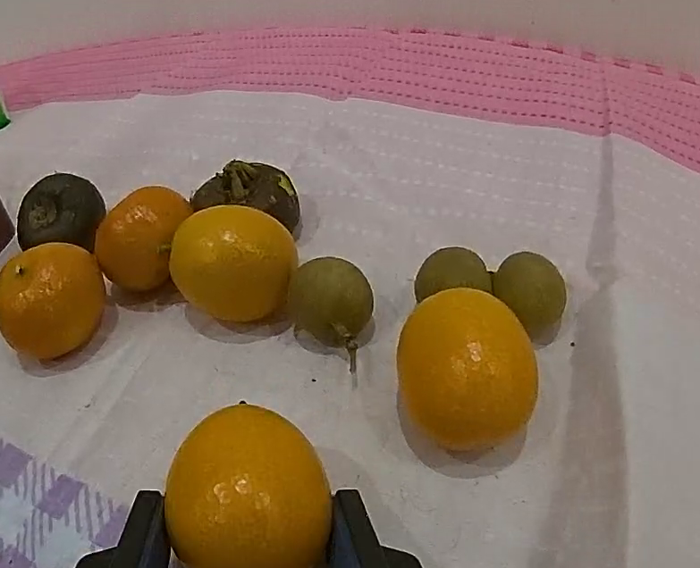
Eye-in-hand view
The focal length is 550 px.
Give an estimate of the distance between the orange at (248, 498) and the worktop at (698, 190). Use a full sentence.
In the real scene, the orange at (248, 498) and the worktop at (698, 190) are separated by 0.248 m, point to point.
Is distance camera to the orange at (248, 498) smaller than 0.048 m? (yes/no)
No
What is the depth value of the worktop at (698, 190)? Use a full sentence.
Along the camera's viewing axis, the worktop at (698, 190) is 0.226 m out.
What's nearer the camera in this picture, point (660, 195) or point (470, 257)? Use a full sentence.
Out of point (660, 195) and point (470, 257), closest to the camera is point (470, 257).
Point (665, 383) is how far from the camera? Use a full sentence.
The distance between the lens and point (665, 383) is 0.146 m.
